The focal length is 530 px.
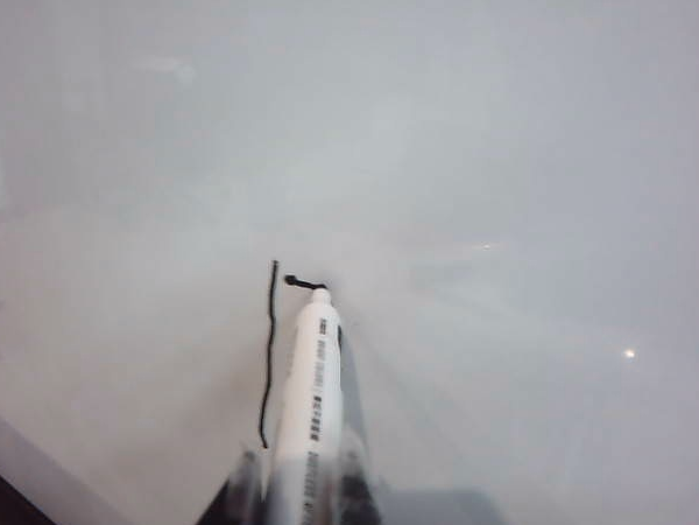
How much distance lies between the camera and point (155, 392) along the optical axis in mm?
270

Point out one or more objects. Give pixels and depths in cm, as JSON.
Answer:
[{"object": "short black horizontal stroke", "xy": [303, 281], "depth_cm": 19.2}]

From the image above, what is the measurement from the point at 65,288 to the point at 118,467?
0.114m

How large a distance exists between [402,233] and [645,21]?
0.265 ft

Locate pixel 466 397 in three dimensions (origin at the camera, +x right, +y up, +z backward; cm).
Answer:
(3.7, -4.3, -17.0)

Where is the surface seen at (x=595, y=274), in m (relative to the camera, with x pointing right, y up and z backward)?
(0.063, -0.003, -0.136)

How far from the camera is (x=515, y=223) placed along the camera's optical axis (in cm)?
14.3

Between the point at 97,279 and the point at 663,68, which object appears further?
the point at 97,279

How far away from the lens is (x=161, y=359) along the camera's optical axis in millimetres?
257

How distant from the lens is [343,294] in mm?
184

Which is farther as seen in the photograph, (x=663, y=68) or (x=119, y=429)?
(x=119, y=429)

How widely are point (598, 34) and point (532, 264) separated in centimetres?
5.8

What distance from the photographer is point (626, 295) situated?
0.440 feet

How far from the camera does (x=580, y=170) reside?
0.130m

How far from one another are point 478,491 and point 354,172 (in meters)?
0.114

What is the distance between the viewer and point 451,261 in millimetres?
157

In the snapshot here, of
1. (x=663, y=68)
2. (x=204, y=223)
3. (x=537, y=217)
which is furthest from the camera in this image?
(x=204, y=223)

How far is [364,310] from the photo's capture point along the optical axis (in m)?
0.181
